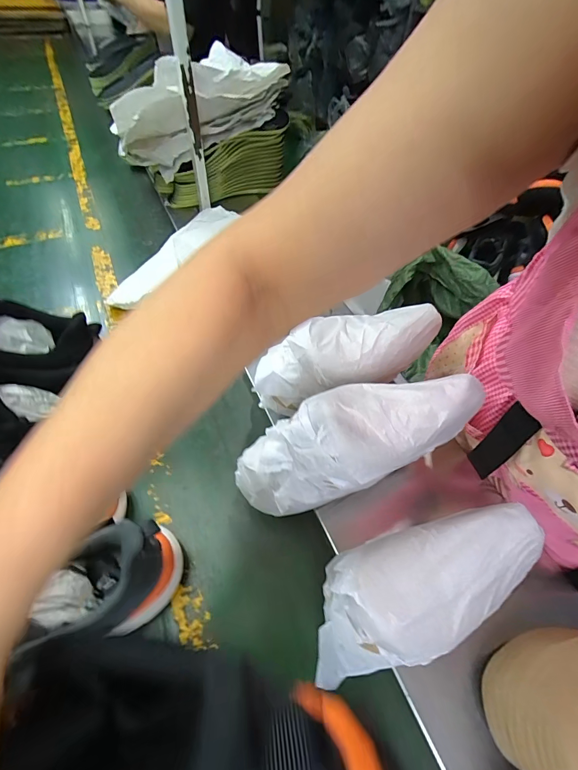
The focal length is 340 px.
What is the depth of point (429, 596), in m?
0.29
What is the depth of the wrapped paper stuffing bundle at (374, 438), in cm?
35.0
